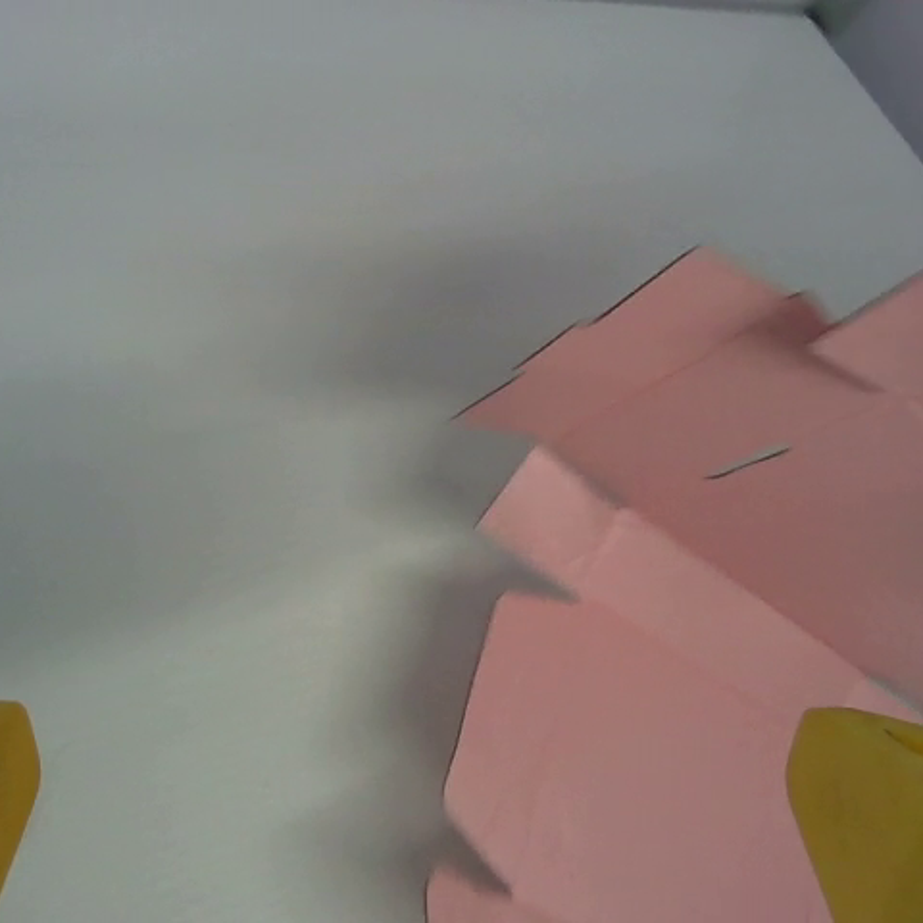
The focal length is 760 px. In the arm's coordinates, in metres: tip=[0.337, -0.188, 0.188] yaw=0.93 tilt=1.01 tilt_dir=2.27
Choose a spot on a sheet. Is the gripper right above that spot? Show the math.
Sheet: pixel (712, 579)
Spot straight below the gripper: (221, 826)
Offset right in the picture ~ 0.188 m
Offset up in the picture ~ 0.096 m
Picture right, in the arm's axes = (cos(yaw), sin(yaw)) = (cos(0.93), sin(0.93)) = (0.598, 0.802)
Picture up, in the arm's axes = (-sin(yaw), cos(yaw)) = (-0.802, 0.598)
Move = offset right * picture right + offset up * picture up = 0.188 * (0.598, 0.802) + 0.096 * (-0.802, 0.598) = (0.035, 0.208) m
Goal = tip + move = (0.337, -0.188) + (0.035, 0.208) = (0.372, 0.020) m
Distance to move = sqrt(0.035**2 + 0.208**2) = 0.211 m
Lined up (within 0.02 m)? 0.211 >= 0.02, so no
